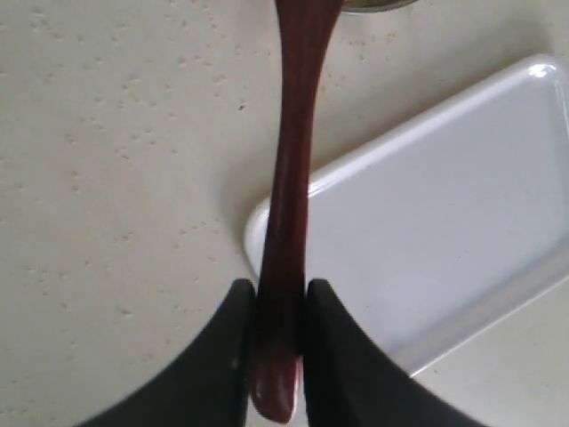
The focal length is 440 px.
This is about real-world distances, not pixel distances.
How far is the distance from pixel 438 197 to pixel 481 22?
0.121 m

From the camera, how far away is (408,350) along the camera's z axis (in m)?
0.360

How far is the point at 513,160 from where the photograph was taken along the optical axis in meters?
0.334

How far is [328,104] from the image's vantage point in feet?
0.908

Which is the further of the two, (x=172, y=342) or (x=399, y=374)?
(x=172, y=342)

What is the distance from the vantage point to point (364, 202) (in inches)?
12.03

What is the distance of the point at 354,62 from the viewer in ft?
0.897

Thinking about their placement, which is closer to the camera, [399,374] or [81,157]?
[399,374]

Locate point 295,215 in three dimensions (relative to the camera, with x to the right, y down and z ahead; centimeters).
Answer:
(0.3, 0.5, 11.1)

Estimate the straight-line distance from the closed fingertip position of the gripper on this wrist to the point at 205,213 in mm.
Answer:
163

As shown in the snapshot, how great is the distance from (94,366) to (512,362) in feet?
1.161

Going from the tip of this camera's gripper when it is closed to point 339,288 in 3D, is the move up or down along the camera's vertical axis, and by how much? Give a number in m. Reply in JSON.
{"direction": "down", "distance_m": 0.037}

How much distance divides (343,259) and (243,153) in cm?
10.9

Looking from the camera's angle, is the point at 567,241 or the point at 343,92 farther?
the point at 567,241

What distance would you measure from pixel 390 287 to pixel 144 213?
19.0cm

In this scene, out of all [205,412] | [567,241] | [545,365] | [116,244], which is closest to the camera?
[205,412]

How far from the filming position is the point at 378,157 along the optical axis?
11.63 inches

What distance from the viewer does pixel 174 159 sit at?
25.9 centimetres

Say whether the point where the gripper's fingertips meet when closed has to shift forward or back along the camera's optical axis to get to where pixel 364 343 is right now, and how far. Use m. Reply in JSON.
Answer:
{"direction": "back", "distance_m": 0.035}

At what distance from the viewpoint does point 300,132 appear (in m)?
0.113

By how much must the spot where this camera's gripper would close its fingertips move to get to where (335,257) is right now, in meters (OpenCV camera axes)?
(0.038, 0.013, 0.192)

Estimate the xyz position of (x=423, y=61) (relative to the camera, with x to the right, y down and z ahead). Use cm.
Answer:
(9.2, -8.7, 28.8)

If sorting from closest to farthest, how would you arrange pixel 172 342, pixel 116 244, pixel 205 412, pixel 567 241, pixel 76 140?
pixel 205 412, pixel 76 140, pixel 116 244, pixel 172 342, pixel 567 241

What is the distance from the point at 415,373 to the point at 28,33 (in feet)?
1.160

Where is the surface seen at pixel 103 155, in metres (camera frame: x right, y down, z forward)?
(-0.100, -0.022, 0.247)

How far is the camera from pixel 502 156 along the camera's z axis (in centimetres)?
32.9

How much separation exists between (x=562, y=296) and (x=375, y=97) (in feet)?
0.888
